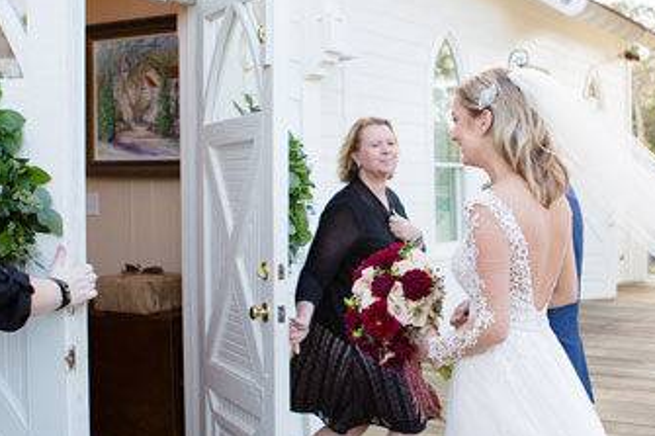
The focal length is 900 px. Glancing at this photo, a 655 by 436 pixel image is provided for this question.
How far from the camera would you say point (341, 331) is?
385 cm

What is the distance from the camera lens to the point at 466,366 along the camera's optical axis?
262 centimetres

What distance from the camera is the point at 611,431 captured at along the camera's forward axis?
5.77m

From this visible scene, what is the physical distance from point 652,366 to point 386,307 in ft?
19.4

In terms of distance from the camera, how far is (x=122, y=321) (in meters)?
5.18

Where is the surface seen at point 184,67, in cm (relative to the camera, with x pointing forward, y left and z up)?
(464, 72, 76)

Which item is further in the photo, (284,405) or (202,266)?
(202,266)

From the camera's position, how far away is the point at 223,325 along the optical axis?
417 centimetres

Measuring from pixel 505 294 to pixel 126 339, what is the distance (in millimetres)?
3195

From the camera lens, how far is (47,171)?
9.22 feet

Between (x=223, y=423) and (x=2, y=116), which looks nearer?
(x=2, y=116)

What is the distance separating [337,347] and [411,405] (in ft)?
1.32

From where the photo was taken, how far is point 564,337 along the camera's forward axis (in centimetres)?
358

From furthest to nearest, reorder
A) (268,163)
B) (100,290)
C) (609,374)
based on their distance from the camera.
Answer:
(609,374) → (100,290) → (268,163)

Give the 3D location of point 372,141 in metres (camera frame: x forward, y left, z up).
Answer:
(3.86, -0.20, 0.33)

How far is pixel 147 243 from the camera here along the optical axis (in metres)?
5.86

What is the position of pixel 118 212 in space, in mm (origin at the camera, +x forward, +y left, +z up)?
(5952, 1347, 36)

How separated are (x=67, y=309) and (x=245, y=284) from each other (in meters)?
1.19

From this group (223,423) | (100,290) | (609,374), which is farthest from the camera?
(609,374)

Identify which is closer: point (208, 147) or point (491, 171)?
point (491, 171)

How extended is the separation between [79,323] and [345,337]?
132 cm

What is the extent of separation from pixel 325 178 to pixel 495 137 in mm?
3628

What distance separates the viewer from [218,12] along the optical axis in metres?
4.29
